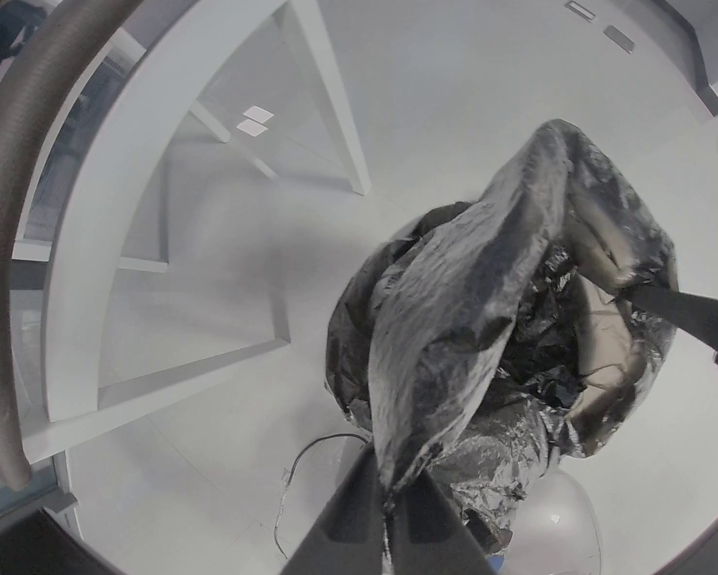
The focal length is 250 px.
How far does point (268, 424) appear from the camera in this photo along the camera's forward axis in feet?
1.521

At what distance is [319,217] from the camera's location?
469 mm

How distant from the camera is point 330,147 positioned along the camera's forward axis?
47.6 cm

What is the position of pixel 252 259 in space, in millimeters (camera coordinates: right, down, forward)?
(-213, -58, 486)

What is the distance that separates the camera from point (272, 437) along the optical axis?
0.461m

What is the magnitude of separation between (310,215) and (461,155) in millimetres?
312

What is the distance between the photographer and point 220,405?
0.483m

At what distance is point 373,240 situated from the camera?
452 millimetres

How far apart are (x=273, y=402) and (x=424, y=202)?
0.484 meters

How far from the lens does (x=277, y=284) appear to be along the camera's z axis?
47.4 centimetres

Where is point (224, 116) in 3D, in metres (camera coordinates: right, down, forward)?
(-0.338, -0.430, 0.526)

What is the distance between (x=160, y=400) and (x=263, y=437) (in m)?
0.357

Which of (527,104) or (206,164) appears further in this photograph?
(206,164)

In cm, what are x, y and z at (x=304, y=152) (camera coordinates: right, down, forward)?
(-11.3, -27.6, 48.4)

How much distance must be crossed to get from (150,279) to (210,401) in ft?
1.094

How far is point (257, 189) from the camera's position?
1.621ft

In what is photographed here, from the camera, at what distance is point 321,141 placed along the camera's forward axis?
1.574 feet

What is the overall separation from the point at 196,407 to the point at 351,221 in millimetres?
542

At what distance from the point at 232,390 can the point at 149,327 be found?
287 mm
